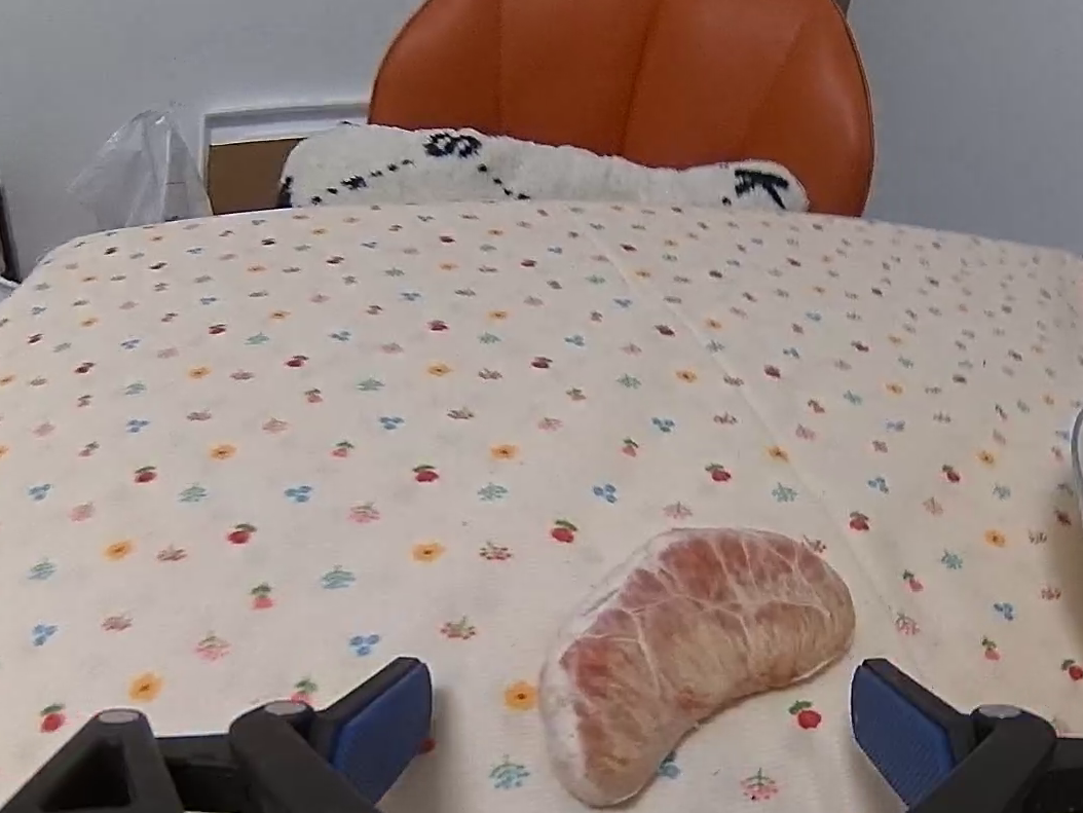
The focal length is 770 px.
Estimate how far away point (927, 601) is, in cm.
20.6
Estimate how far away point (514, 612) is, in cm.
18.1
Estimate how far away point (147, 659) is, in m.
0.149
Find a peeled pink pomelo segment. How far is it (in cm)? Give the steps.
Location: (706, 619)
Opposite edges: (624, 564), (720, 708)
Size in the image = sqrt((720 - 624)^2 + (708 - 564)^2) = 173 px
True size: about 3.8 cm
Depth = focal length * true size / size in the image = 770 * 3.8 / 173 = 16.9 cm
